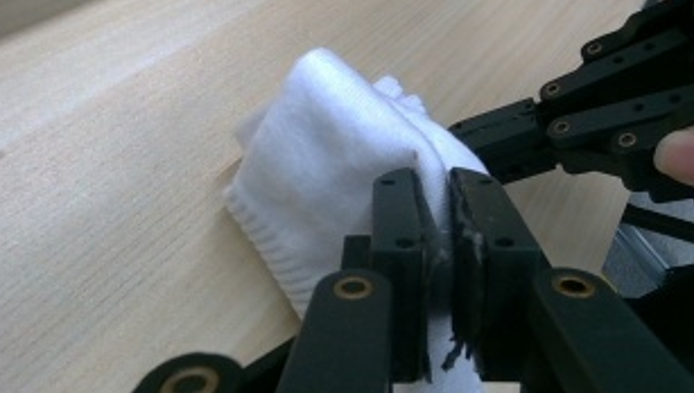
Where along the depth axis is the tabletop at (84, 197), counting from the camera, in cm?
14.3 centimetres
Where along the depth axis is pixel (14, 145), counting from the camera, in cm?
13.8 centimetres
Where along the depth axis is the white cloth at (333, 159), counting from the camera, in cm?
10.4 centimetres
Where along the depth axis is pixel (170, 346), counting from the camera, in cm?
14.1 centimetres
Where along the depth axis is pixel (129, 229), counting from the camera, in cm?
14.5 centimetres
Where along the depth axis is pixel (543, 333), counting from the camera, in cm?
6.2 centimetres
